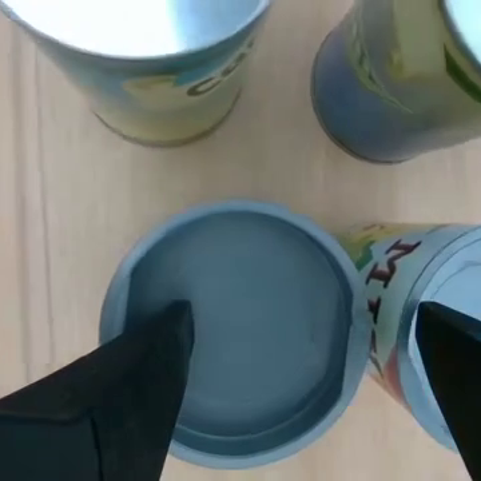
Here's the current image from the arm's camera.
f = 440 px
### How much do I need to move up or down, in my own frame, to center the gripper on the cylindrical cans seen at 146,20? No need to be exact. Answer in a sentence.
In the eye-in-hand camera, the up/down gap between the gripper's aim and the cylindrical cans seen at 146,20 is 0.07 m up.

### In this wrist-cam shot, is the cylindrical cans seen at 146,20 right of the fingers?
no

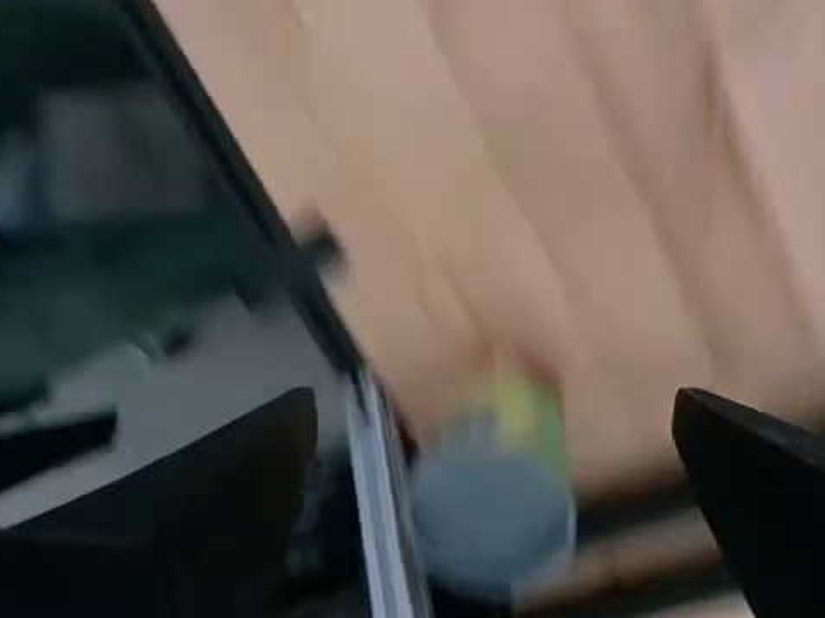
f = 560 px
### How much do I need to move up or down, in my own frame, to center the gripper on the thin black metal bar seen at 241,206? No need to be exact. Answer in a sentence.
In the eye-in-hand camera, the up/down gap between the gripper's aim and the thin black metal bar seen at 241,206 is 0.01 m up.

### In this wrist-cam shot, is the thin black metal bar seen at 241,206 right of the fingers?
no

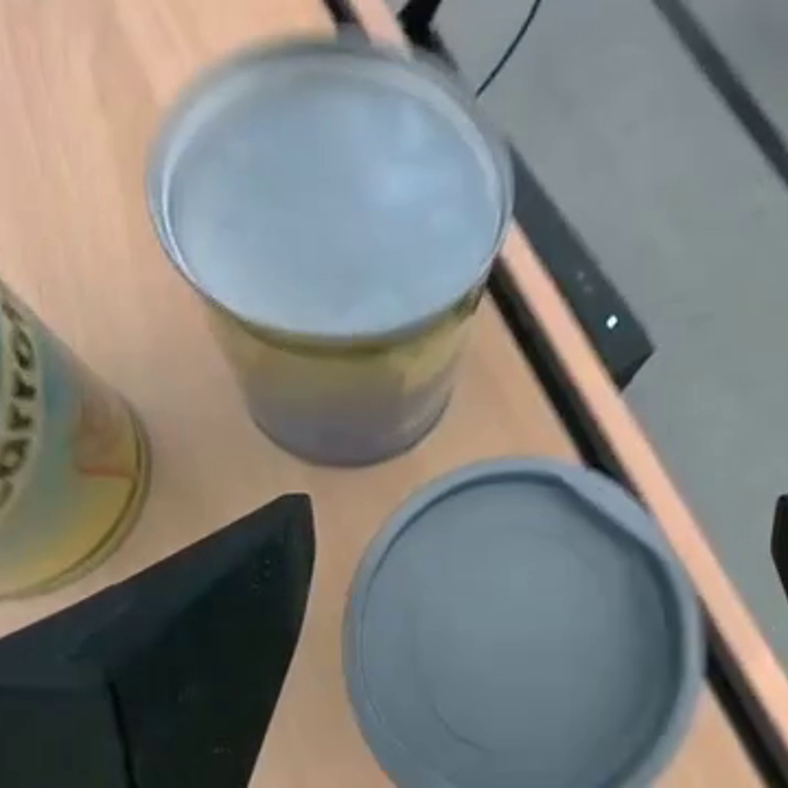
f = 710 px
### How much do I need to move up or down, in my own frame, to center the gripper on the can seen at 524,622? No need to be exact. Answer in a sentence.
In the eye-in-hand camera, the up/down gap between the gripper's aim and the can seen at 524,622 is 0.03 m down.

